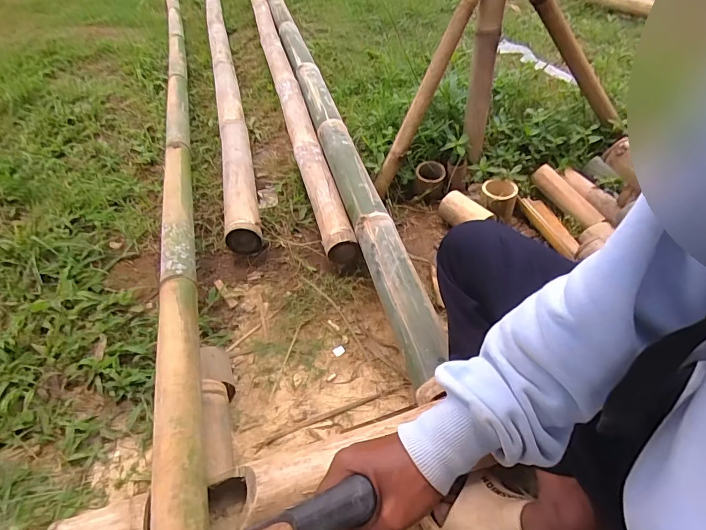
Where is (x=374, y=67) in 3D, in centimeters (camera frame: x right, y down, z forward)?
(7.2, -66.7, 139.5)

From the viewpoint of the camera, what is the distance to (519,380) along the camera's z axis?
31.6cm

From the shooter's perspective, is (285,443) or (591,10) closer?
(285,443)

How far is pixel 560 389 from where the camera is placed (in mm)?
306

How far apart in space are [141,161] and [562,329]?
1.20 meters

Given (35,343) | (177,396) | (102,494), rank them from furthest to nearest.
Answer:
(35,343) → (102,494) → (177,396)

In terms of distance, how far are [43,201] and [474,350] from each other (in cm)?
107.1

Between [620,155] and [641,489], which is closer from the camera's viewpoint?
[641,489]

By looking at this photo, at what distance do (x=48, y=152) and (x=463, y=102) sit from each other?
1.15m

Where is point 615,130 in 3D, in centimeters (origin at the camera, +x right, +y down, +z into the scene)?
(65.1, -33.4, 102.5)

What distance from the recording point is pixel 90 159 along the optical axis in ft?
3.74

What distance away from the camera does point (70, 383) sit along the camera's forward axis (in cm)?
73.0

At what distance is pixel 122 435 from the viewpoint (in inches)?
26.29

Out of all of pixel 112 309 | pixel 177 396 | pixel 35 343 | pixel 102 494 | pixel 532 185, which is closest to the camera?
pixel 177 396

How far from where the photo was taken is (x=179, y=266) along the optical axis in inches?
27.32

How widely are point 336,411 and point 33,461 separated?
468 mm

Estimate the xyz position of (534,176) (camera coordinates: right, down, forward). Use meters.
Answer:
(0.461, -0.224, 1.049)

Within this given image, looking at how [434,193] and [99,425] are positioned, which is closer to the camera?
[99,425]

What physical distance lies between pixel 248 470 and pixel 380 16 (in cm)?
174.4

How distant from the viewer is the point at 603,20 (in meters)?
1.63

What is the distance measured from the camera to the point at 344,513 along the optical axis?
1.034 feet

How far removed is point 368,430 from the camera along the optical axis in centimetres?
51.8

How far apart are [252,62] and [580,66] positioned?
1.16m
